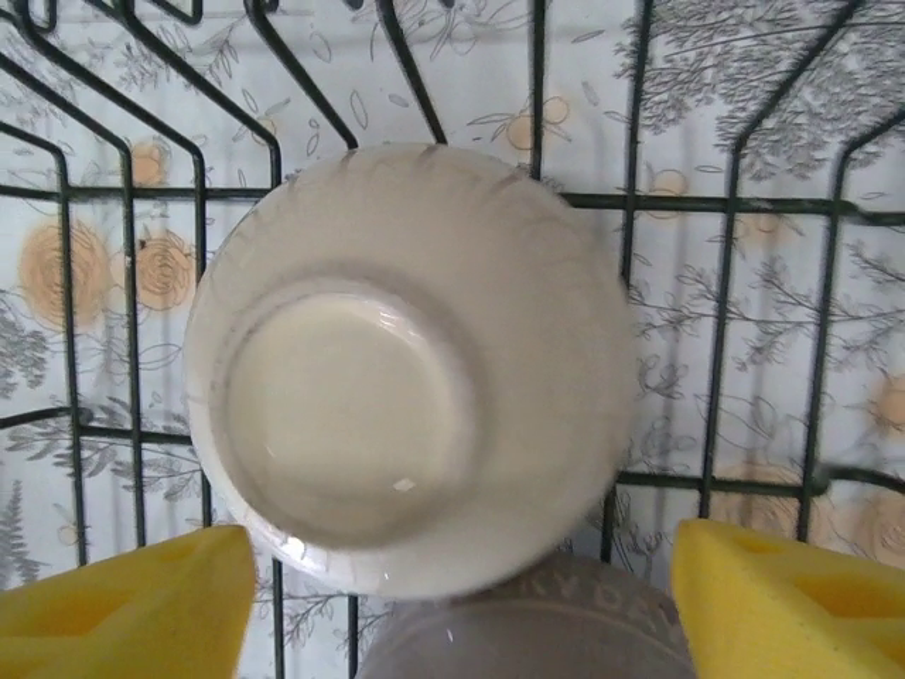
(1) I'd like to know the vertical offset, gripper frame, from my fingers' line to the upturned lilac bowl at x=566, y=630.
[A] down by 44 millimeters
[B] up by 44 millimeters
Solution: A
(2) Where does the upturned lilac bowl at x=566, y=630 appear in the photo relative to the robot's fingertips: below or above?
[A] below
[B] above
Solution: A
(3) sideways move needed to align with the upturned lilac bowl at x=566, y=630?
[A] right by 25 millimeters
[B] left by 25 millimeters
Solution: A
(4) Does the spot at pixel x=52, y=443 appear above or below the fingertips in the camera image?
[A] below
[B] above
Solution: B
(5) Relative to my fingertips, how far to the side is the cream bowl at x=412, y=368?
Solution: left by 9 millimeters
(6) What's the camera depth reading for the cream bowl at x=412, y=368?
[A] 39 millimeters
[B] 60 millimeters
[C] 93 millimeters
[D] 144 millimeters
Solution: C
